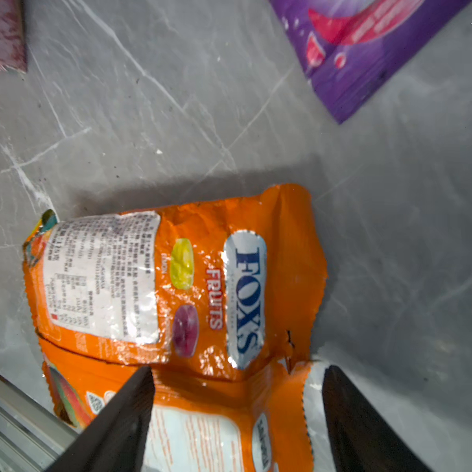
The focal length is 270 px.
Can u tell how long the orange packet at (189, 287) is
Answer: About 13 cm
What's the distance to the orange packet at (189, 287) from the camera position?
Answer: About 9 cm
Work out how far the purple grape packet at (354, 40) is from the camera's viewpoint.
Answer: About 8 cm
